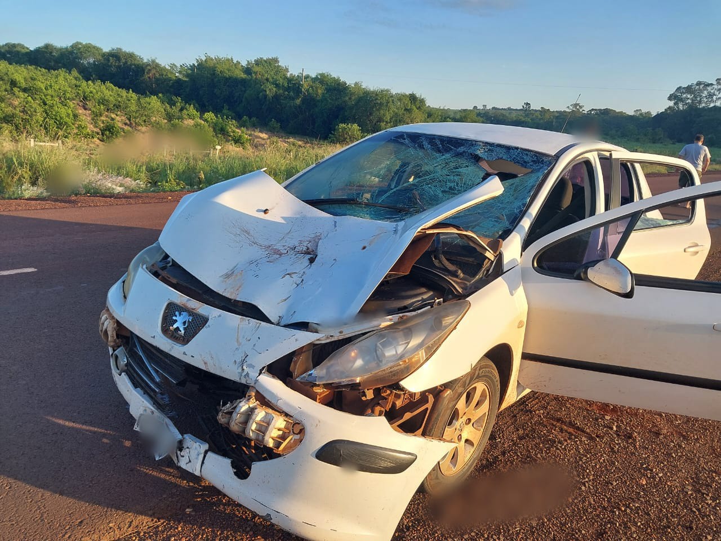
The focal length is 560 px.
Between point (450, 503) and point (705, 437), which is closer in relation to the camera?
point (450, 503)

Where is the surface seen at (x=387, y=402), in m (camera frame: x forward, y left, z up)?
(2.13, -0.10, -0.50)

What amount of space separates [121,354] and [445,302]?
1.53 metres

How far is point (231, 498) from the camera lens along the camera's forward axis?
84.1 inches

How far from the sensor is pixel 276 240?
2842mm

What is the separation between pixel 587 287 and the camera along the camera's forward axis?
283 centimetres

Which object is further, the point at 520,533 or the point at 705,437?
the point at 705,437

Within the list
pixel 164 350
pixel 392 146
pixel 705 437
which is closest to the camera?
pixel 164 350

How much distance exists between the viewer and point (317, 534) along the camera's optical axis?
79.4 inches

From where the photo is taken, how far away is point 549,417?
11.3 ft

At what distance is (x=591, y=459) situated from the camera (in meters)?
3.04

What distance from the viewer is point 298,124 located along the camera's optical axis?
2227 inches

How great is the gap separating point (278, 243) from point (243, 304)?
49cm

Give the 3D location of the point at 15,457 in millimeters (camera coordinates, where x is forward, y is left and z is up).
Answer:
(2666, 1650, -893)

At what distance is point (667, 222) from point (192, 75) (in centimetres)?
6405

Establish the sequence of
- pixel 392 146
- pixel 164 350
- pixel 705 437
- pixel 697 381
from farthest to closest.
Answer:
pixel 392 146
pixel 705 437
pixel 697 381
pixel 164 350

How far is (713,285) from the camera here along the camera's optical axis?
283 centimetres

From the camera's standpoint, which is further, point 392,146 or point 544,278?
point 392,146

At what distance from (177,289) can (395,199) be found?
154 cm

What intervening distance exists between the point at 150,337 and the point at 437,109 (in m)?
45.6

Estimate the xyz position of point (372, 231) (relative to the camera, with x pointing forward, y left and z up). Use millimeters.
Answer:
(2779, -60, 195)

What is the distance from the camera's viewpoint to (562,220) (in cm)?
350

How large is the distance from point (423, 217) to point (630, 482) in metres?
1.74
